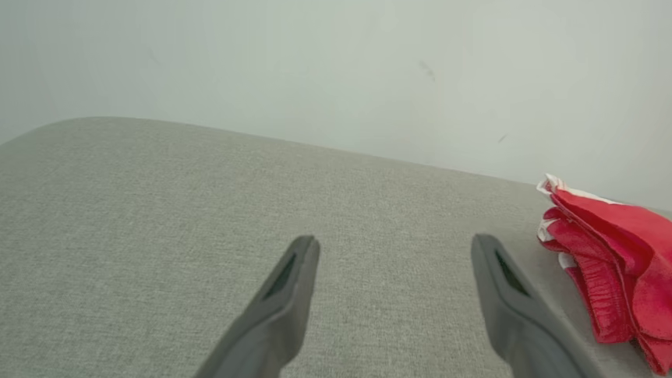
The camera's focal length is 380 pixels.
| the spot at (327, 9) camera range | 54.2 cm |
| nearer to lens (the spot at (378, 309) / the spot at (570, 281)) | the spot at (378, 309) |
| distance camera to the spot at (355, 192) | 34.2 cm |
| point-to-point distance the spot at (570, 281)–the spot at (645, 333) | 7.7 cm |
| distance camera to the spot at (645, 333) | 19.3 cm |
